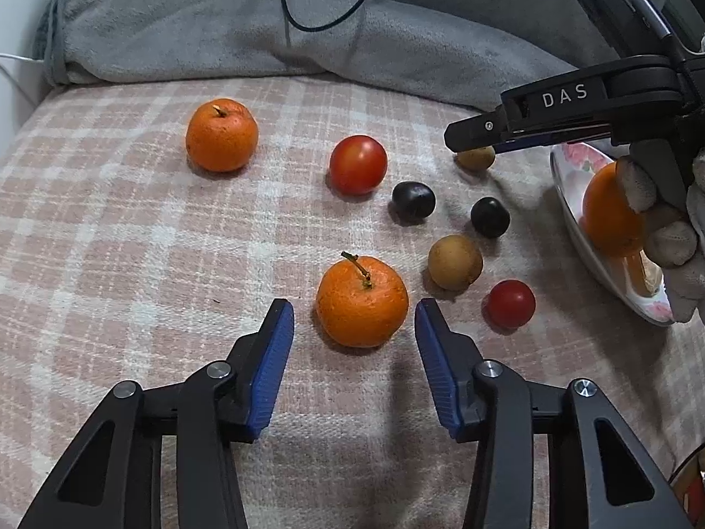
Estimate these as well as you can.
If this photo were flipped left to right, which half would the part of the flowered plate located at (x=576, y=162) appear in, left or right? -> Left.
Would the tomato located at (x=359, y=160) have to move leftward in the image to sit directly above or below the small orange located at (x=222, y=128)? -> Yes.
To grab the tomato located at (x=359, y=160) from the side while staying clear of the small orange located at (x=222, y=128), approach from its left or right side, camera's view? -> Right.
